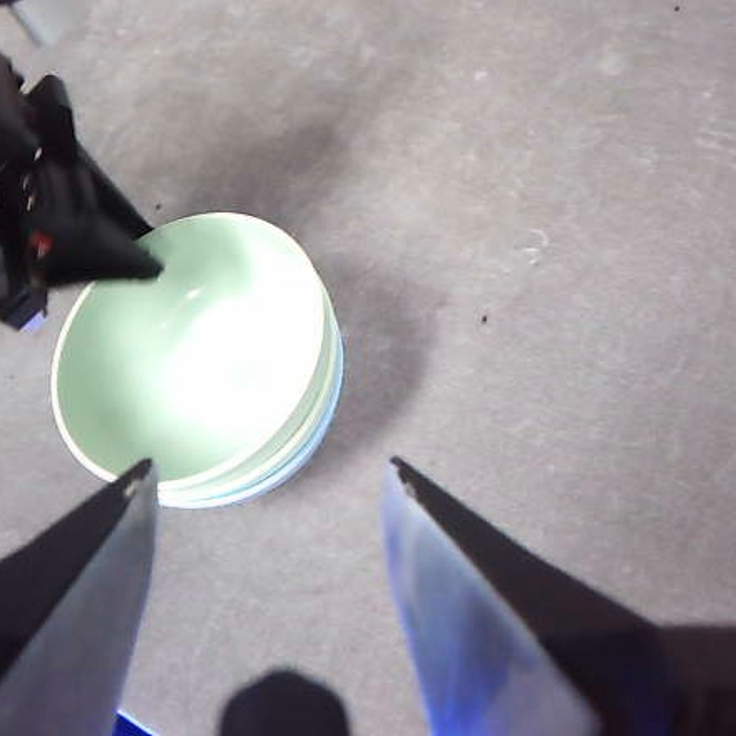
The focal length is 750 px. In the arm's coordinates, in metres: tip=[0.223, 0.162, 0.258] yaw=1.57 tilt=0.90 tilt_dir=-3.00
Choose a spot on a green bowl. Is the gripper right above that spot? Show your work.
Green bowl: pixel (186, 368)
Spot straight below the gripper: (365, 654)
Offset right in the picture ≈ -0.084 m
Offset up in the picture ≈ 0.137 m
Picture right, in the arm's axes = (cos(yaw), sin(yaw)) = (cos(1.57), sin(1.57)) = (0.001, 1.000)
Picture up, in the arm's axes = (-sin(yaw), cos(yaw)) = (-1.000, 0.001)
Move = offset right × picture right + offset up × picture up = -0.084 × (0.001, 1.000) + 0.137 × (-1.000, 0.001) = (-0.137, -0.084) m
Target = tip + move = (0.223, 0.162) + (-0.137, -0.084) = (0.086, 0.078) m
Length of the move = √((-0.137)² + (-0.084)²) = 0.161 m
Lined up (within 0.02 m)? 0.161 ≥ 0.02, so no
